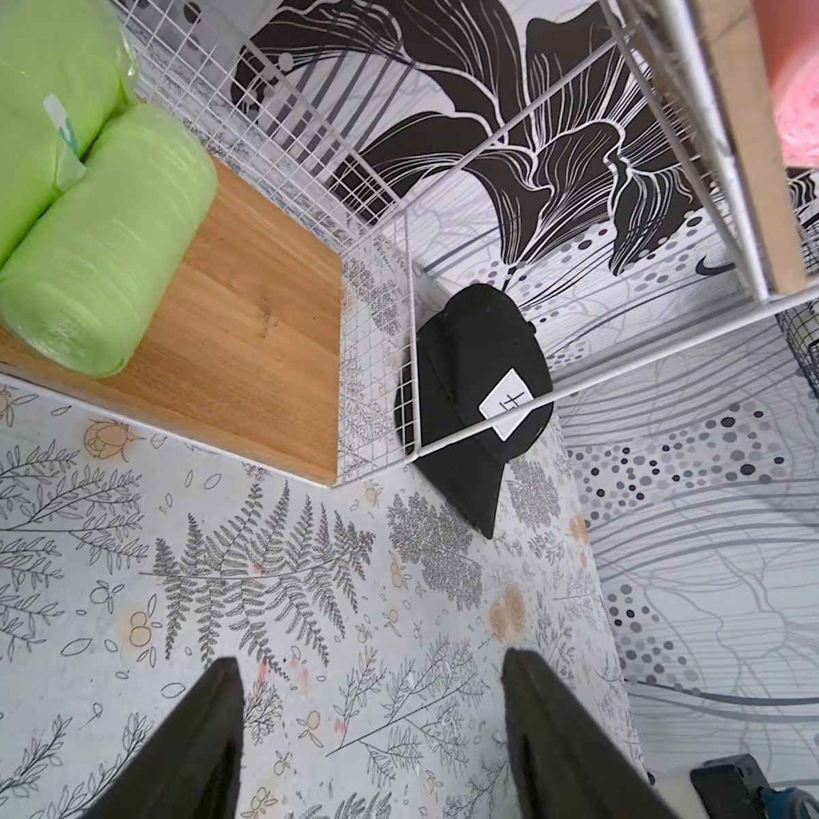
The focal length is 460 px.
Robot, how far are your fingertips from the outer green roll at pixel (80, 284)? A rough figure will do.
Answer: Something like 6in.
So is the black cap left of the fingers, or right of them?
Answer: Should be right.
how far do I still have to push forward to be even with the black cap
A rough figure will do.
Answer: Looks like 13in.
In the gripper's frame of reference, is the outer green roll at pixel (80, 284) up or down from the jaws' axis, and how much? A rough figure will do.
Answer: You'd move 2in up.
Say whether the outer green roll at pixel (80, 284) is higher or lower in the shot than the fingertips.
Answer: In the shot, the outer green roll at pixel (80, 284) appears higher than the fingertips.
